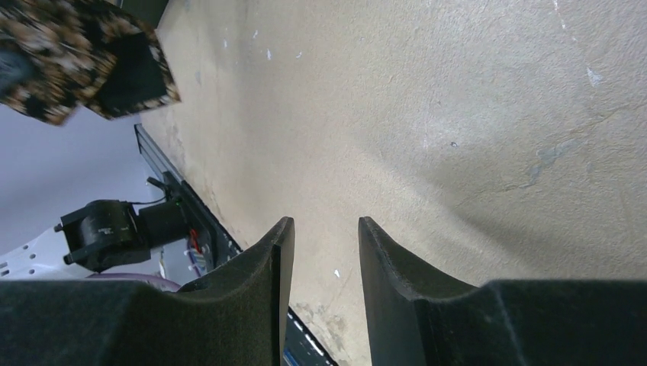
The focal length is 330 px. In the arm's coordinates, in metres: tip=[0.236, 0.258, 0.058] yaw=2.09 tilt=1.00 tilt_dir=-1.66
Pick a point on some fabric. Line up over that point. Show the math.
Fabric: pixel (82, 51)
Spot straight below the gripper: (396, 195)
Error right in the image ≈ -0.161 m
Error up in the image ≈ 0.073 m
Image right, in the arm's axes = (cos(yaw), sin(yaw)) = (cos(2.09), sin(2.09)) = (-0.496, 0.868)
Image up, in the arm's axes = (-sin(yaw), cos(yaw)) = (-0.868, -0.496)
Move = error right × image right + error up × image up = -0.161 × (-0.496, 0.868) + 0.073 × (-0.868, -0.496) = (0.016, -0.176) m
Goal = tip + move = (0.236, 0.258) + (0.016, -0.176) = (0.252, 0.082) m
Distance to move = √(0.016² + (-0.176)²) = 0.177 m
Lined up already (within 0.02 m)? 0.177 ≥ 0.02, so no
